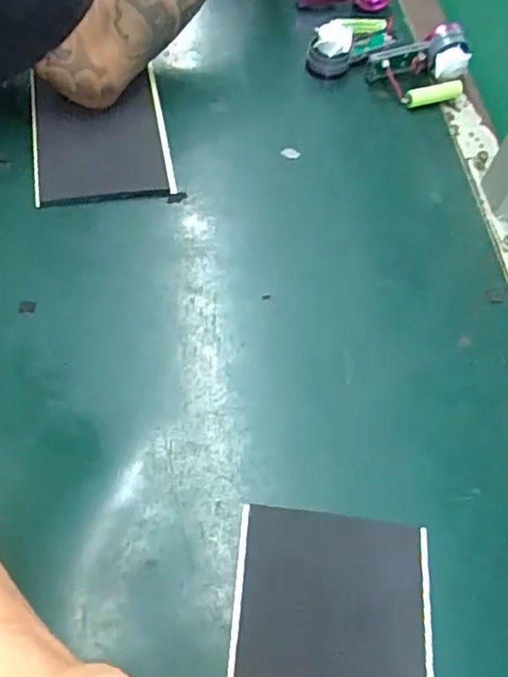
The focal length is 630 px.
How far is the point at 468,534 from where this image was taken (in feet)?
1.236

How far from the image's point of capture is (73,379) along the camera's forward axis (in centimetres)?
41.1

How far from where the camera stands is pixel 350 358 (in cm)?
44.0

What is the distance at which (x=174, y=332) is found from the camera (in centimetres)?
43.8

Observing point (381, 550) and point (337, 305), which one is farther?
point (337, 305)

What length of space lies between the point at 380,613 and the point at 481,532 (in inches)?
3.26

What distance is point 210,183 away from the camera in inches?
20.27

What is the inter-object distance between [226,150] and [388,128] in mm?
146

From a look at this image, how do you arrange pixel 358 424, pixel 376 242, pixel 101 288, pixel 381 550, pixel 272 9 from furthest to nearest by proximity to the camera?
pixel 272 9, pixel 376 242, pixel 101 288, pixel 358 424, pixel 381 550

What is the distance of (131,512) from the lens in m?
0.365

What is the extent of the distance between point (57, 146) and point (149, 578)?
34.6cm

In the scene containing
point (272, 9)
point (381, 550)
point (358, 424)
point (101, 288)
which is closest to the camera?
point (381, 550)

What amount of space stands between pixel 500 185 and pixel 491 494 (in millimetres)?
239

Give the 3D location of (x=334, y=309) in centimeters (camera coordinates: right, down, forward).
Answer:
(5.7, -2.1, 46.0)

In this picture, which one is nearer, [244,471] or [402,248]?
[244,471]

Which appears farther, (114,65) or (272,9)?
(272,9)

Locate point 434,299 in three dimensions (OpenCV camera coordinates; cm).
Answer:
(13.2, -2.8, 47.6)

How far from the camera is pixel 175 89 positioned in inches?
23.50

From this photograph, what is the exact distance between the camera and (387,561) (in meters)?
0.358

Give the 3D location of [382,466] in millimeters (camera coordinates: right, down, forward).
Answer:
(78, 79, 393)

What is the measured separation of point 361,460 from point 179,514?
116mm

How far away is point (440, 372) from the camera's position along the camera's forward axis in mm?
444

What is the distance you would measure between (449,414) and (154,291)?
220 mm
